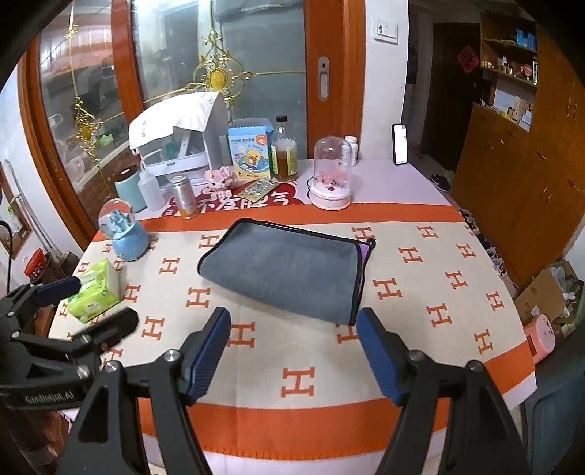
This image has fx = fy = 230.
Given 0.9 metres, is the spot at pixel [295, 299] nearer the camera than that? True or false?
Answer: true
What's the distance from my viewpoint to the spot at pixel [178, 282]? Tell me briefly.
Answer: Its depth is about 0.412 metres.
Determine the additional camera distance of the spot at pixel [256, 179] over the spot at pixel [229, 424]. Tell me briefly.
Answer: Estimated 0.445 metres.
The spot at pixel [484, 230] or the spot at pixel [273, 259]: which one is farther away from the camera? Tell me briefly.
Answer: The spot at pixel [484, 230], by depth.
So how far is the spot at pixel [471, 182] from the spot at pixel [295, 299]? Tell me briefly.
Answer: 2.257 metres
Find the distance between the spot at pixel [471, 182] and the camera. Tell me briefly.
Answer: Estimated at 1.594 metres.
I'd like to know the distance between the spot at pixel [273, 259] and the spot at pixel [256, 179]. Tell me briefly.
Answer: About 0.358 metres apart.
